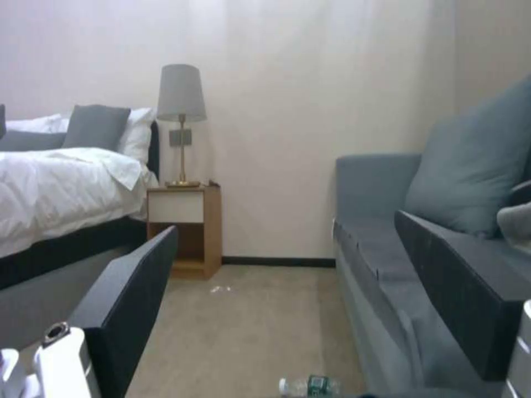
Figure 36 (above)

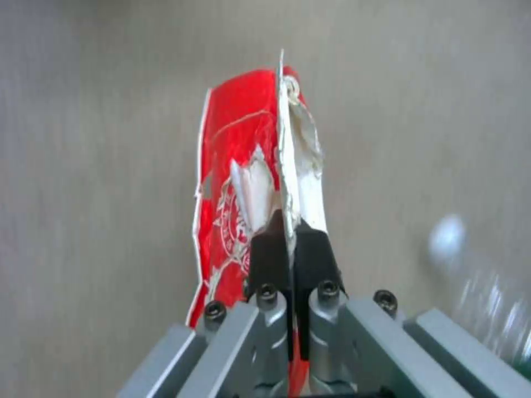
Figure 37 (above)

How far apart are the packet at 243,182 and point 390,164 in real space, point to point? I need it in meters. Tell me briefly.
Straight line: 0.24m.

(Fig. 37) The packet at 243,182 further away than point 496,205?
No

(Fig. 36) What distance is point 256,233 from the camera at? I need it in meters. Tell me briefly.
Point 256,233 sits about 1.98m away.

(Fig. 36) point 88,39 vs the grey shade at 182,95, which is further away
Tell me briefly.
Point 88,39, it's more distant.

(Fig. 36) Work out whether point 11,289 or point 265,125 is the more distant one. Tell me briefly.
Point 265,125 is farther.

